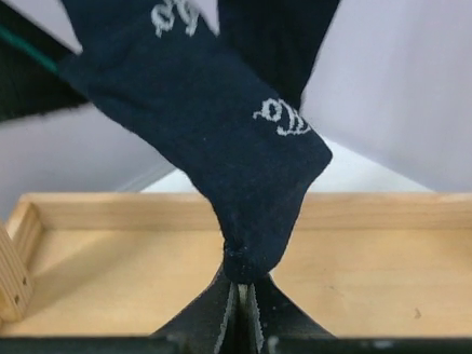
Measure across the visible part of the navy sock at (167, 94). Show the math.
Real size ≈ 3.9 cm
Endpoints: (127, 128), (226, 46)
Size in pixels = √((226 − 127)² + (128 − 46)²) = 129 px
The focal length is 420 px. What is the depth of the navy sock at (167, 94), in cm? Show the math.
Depth = focal length × real size ÷ size in pixels = 420 × 3.9 ÷ 129 = 12.7 cm
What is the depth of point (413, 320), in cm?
42.6
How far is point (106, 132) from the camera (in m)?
0.57
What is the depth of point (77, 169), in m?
0.56
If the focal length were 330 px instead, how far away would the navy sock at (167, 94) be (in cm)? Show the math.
Depth = focal length × real size ÷ size in pixels = 330 × 3.9 ÷ 129 = 10.0 cm
